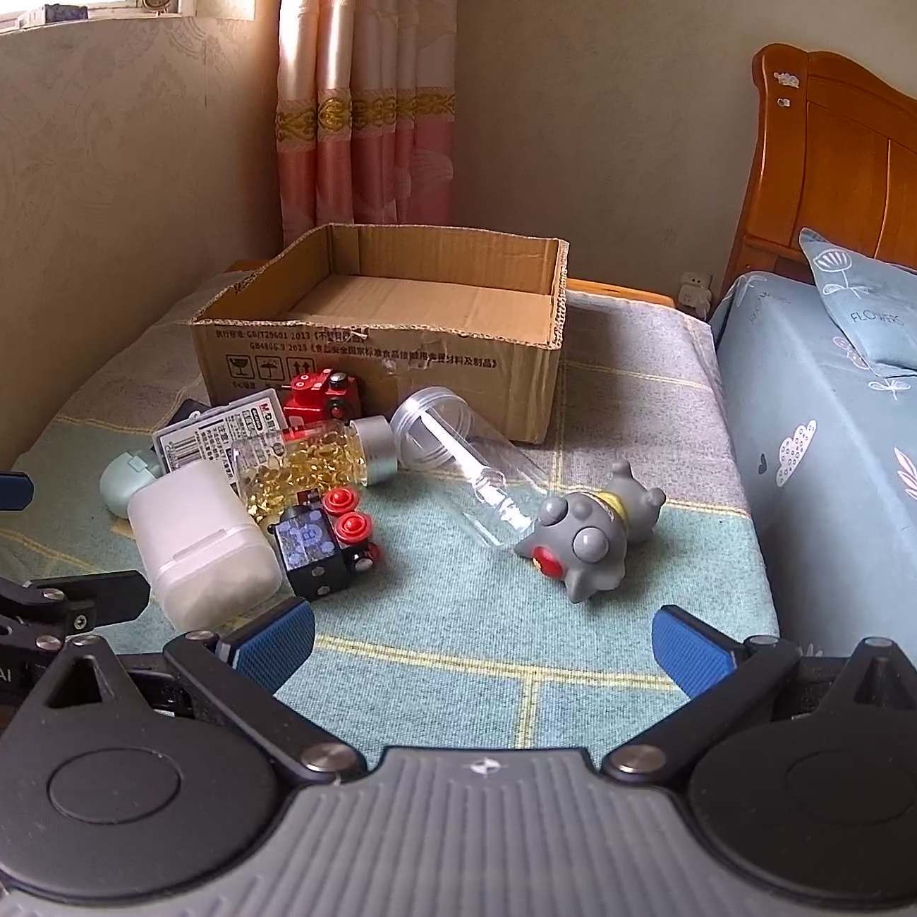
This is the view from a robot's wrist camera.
Q: Scrolling through this picture from its upper end, which of the red toy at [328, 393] or the white plastic bottle at [211, 565] do you come across first?
A: the red toy
Q: Suppose a fan blew on the white plastic bottle at [211, 565] from the side that faces away from the centre of the picture. Which way would it get pushed, right or left?
A: right
Q: If you cut the picture in two and binned the half with the white plastic bottle at [211, 565], which half, left or right, did you bin?
A: left
